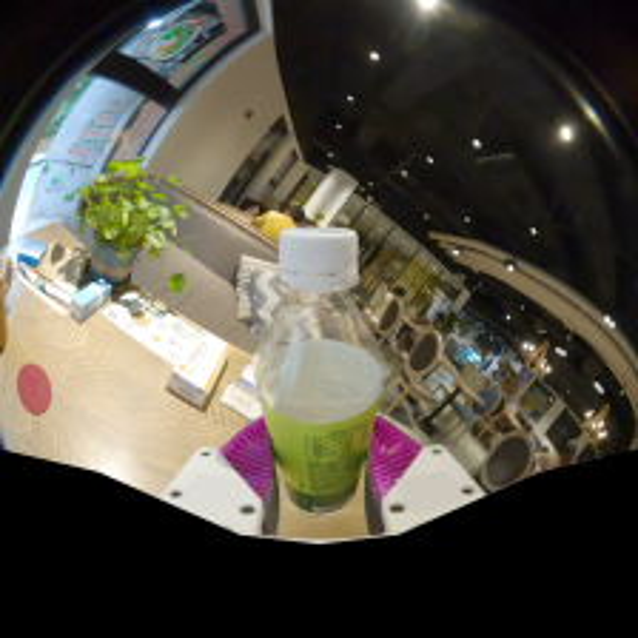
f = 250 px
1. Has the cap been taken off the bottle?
No, the white cap is still on the bottle.
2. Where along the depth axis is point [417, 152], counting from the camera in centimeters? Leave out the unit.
294
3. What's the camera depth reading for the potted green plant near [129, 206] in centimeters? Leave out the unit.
34
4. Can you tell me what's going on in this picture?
A gripper with purple ribbed fingers is at a bottle with a green label, in a café-like room with a wooden table, a leafy plant, a padded bench and many chairs.
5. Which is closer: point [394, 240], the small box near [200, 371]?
small box near [200, 371]
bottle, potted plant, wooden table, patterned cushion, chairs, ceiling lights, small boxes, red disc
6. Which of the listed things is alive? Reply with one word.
Plant
